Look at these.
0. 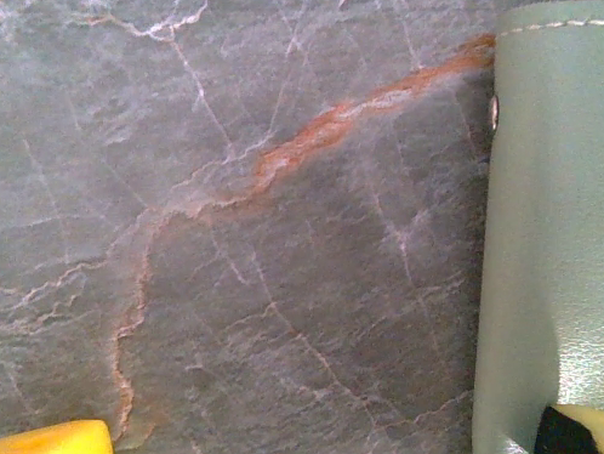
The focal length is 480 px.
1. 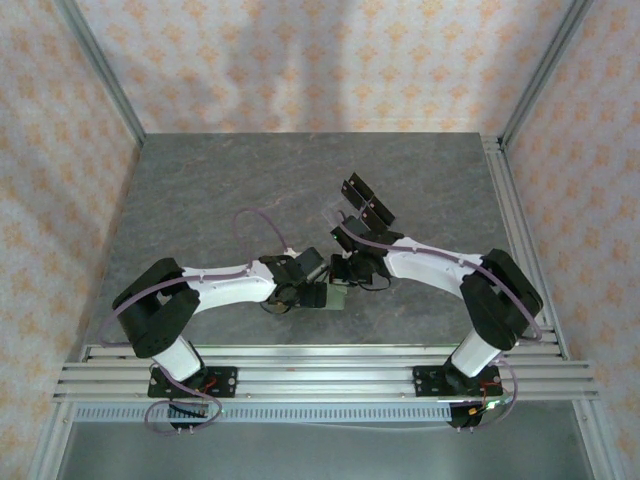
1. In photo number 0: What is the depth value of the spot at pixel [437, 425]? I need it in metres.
0.098 m
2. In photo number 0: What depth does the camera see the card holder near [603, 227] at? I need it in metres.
0.080 m
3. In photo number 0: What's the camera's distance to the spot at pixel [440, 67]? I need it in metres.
0.089 m
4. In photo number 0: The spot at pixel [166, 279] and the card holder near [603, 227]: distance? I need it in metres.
0.079 m
